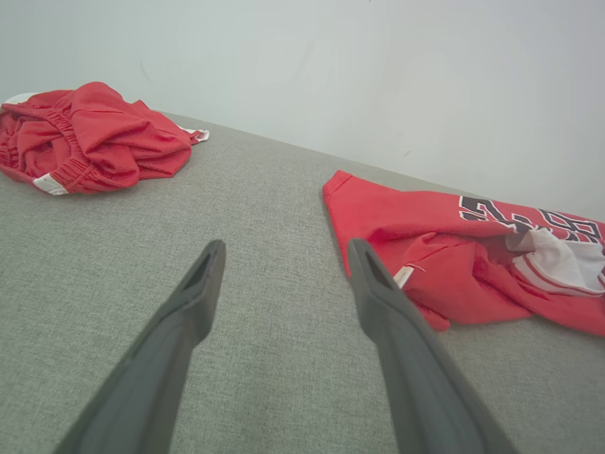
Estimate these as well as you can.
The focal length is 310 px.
### Please tell me the depth of the spot at pixel (310, 372) as seen from the camera. (Unit: cm) Roughly is fine. Spell it out.
Nineteen centimetres

### Distance between the spot at pixel (500, 361) and the spot at pixel (313, 292) please
(Unit: cm) Roughly is fine. Spell it out.
Fifteen centimetres

### what is distance of the spot at pixel (253, 357) to the camera
(Unit: cm) Roughly is fine. Spell it out.
Nineteen centimetres

### Could you estimate how far the spot at pixel (313, 292) is from the camera in cm? Roughly is fine. Spell it out.
Twenty-three centimetres

### Looking at this photo, what's the depth of the spot at pixel (106, 178) in cm? Roughly is fine. Spell it out.
Twenty-four centimetres

### Which one's nearer, the spot at pixel (527, 104) or the spot at pixel (535, 234)?
The spot at pixel (535, 234)

### So how far away from us is the spot at pixel (500, 361) in this picture in cm? Roughly is fine. Spell it out.
Twenty-three centimetres

